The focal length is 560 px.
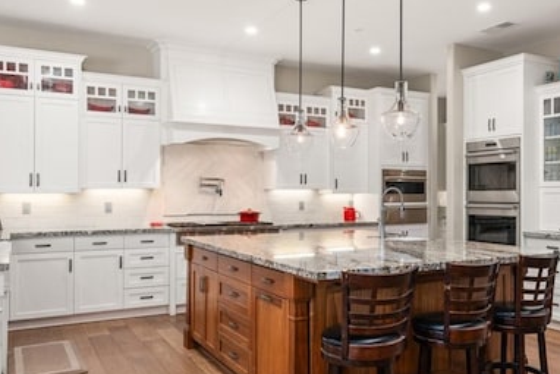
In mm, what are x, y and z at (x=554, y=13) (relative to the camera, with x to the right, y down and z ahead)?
(2600, -1640, 5052)

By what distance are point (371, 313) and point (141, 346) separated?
9.20 feet

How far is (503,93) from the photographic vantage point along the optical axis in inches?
223

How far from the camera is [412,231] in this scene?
7383 mm

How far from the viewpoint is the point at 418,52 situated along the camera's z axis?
21.8ft

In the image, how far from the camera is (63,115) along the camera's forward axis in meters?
5.97

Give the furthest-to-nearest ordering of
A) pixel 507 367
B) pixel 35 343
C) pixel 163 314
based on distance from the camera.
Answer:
1. pixel 163 314
2. pixel 35 343
3. pixel 507 367

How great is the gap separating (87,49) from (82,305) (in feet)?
9.00

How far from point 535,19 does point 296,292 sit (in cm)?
398

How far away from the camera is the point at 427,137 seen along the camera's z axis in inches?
297

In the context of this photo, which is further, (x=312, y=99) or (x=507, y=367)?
(x=312, y=99)

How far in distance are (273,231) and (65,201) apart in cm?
223

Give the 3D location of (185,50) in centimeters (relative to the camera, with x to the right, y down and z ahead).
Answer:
(-104, -153, 646)

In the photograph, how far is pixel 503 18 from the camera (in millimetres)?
5229

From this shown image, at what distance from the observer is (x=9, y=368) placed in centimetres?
435

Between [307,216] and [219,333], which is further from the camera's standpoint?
[307,216]

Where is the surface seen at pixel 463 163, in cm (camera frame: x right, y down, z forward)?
(210, -27, 619)

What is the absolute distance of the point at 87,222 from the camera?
6355 mm

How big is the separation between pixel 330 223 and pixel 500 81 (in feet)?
8.76

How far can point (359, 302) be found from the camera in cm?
264

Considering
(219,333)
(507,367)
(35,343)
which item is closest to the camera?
(507,367)

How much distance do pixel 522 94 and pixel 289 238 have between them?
288 centimetres

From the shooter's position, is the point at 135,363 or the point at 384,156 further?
the point at 384,156
